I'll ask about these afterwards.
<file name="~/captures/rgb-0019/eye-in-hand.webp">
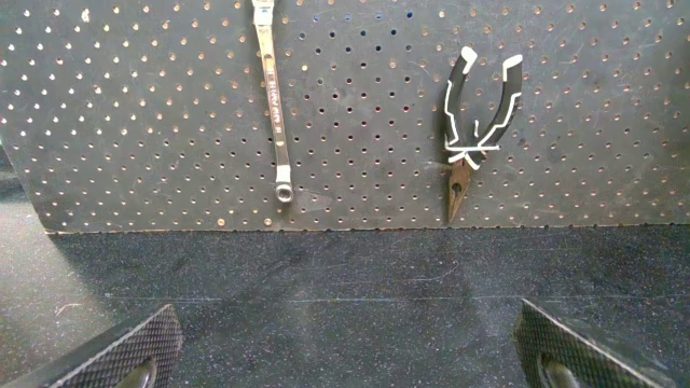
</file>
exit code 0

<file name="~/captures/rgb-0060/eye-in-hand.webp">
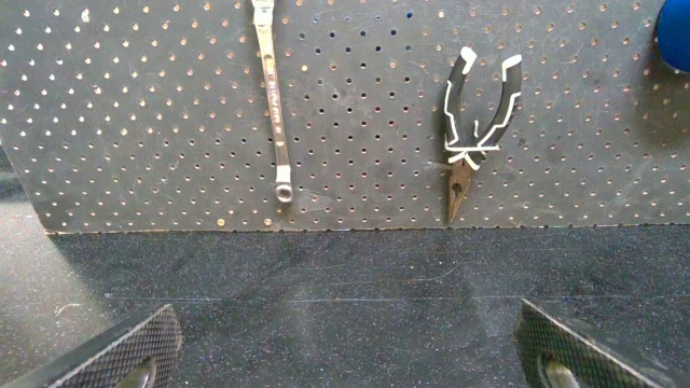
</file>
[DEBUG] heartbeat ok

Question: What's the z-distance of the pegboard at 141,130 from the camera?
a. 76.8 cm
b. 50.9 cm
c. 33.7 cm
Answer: c

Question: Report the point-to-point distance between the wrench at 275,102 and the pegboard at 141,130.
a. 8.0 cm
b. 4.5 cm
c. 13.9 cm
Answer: c

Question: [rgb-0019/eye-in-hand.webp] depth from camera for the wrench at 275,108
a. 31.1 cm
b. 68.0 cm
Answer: a

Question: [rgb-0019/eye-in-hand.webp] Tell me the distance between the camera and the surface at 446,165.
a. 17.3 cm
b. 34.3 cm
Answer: b

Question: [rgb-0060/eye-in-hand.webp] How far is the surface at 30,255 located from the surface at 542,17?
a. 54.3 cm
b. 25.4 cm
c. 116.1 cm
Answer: a

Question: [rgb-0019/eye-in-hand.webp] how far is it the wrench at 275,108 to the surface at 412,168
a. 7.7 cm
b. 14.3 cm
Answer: b

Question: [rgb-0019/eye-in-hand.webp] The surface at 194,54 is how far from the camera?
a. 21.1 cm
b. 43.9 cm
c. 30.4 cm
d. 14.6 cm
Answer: c

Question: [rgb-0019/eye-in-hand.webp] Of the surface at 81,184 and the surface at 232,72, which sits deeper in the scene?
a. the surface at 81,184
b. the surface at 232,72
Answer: a

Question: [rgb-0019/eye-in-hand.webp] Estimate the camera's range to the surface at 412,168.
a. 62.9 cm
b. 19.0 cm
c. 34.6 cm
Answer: c

